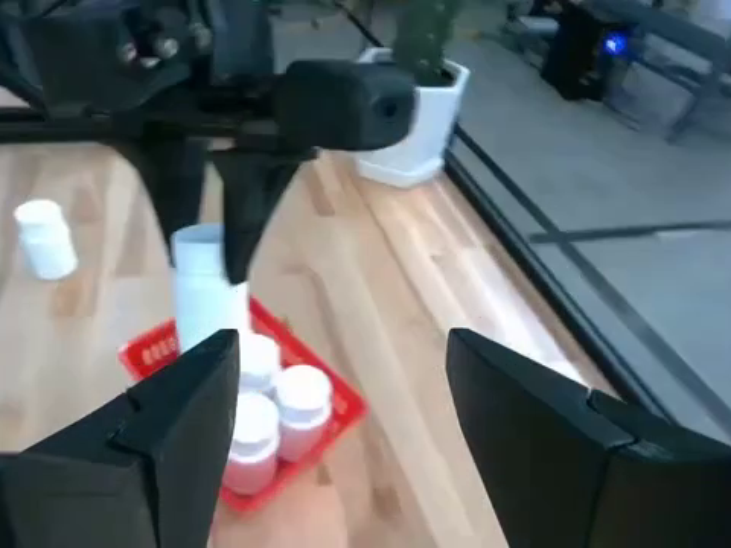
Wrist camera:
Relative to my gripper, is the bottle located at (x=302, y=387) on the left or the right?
Left
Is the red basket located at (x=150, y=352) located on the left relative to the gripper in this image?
Yes
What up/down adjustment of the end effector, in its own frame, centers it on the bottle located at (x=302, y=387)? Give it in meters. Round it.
0.13 meters down
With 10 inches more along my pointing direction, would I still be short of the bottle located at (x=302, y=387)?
No
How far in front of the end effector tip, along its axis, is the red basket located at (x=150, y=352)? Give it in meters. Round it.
0.23 meters
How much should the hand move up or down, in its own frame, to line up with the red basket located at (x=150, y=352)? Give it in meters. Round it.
0.13 meters down
